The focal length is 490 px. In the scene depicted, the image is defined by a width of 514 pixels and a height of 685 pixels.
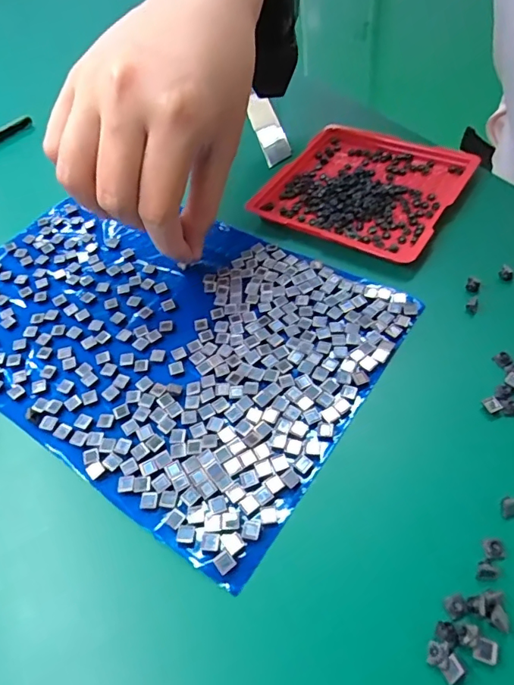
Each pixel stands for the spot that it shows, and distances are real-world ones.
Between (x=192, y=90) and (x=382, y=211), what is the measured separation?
0.126 meters

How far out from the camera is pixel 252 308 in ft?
0.775

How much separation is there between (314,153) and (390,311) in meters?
0.138

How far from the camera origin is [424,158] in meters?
0.295

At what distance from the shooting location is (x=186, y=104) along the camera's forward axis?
0.621 ft

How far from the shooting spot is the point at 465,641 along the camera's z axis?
0.143 meters

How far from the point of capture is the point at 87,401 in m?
0.213

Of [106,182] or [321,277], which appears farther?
[321,277]

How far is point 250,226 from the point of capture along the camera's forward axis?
0.275 m

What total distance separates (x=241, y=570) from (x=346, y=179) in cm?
22.4

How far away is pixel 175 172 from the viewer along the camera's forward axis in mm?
201

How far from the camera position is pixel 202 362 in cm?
21.8

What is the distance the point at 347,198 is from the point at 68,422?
7.34 inches

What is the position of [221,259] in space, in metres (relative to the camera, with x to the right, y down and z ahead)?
(-0.019, -0.044, 0.262)

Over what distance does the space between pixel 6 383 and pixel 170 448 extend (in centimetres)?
8.9

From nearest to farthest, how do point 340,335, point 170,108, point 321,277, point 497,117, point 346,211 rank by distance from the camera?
point 170,108 < point 340,335 < point 321,277 < point 346,211 < point 497,117

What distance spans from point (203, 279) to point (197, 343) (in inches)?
1.63

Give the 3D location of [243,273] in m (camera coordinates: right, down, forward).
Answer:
(-0.007, -0.035, 0.252)

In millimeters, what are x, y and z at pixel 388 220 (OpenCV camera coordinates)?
(71, -66, 266)

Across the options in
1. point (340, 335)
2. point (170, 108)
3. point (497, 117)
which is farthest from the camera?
point (497, 117)

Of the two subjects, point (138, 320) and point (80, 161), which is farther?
point (138, 320)

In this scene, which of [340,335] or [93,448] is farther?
[340,335]

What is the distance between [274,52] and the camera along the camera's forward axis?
286 mm
